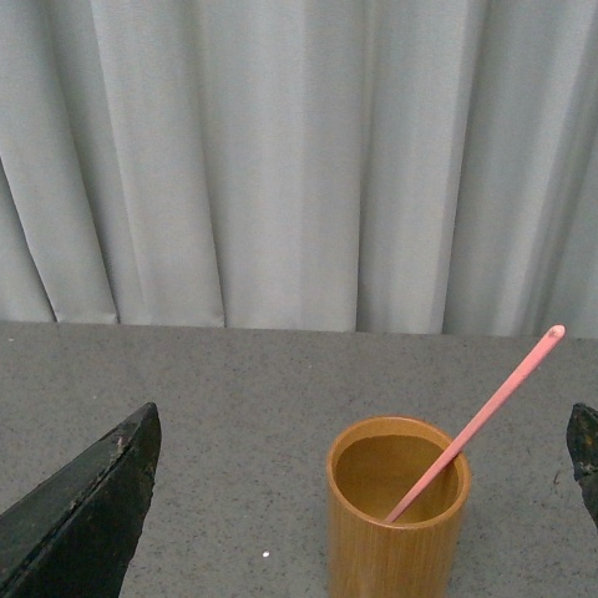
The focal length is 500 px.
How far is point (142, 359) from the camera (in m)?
0.585
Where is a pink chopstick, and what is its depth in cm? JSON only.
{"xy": [550, 341], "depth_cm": 25.0}
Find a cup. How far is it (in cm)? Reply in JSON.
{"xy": [400, 560], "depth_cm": 27.0}
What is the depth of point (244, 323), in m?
0.660
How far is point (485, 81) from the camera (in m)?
0.518
